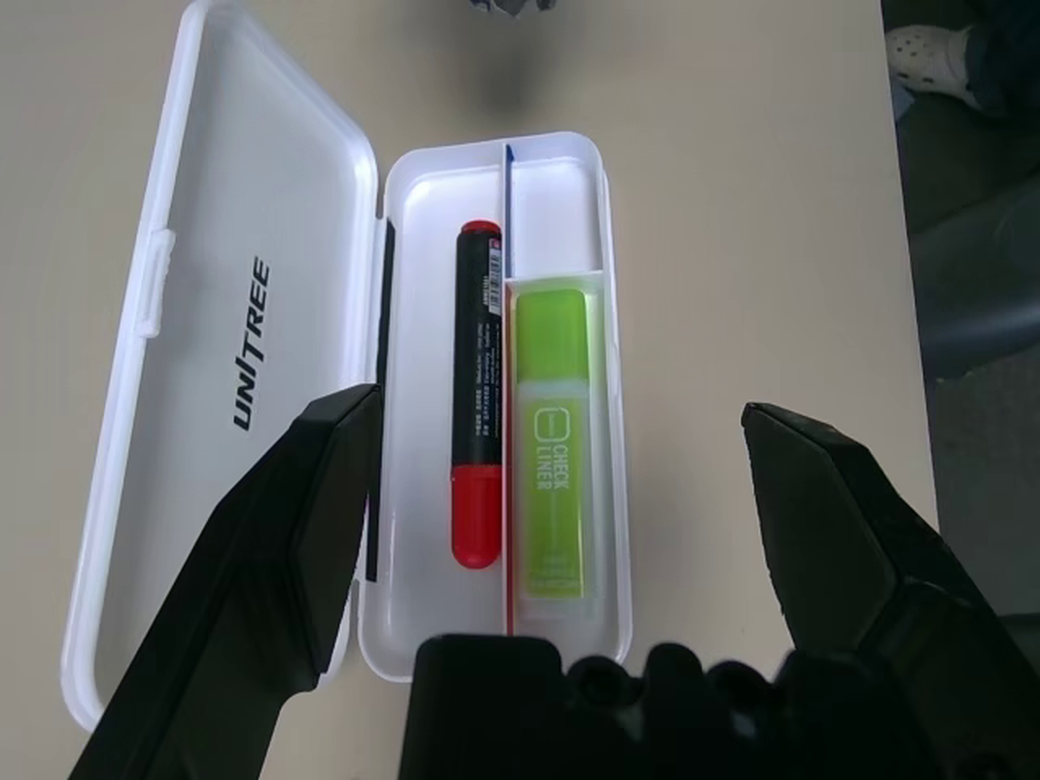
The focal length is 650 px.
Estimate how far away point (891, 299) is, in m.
0.218
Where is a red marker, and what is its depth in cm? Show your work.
Location: (478, 251)
Edge pixels: (476, 221), (476, 567)
Size in the image = 567 - 221 = 346 px
Physical size: about 12.3 cm
Distance = focal length * physical size / size in the image = 650 * 12.3 / 346 = 23.1 cm
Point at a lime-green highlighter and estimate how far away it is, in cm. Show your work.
Location: (550, 418)
Edge pixels: (552, 290), (552, 618)
Size in the image = 618 - 290 = 328 px
Physical size: about 11.1 cm
Distance = focal length * physical size / size in the image = 650 * 11.1 / 328 = 22.0 cm
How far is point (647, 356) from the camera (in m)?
0.229
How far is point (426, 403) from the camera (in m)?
0.232
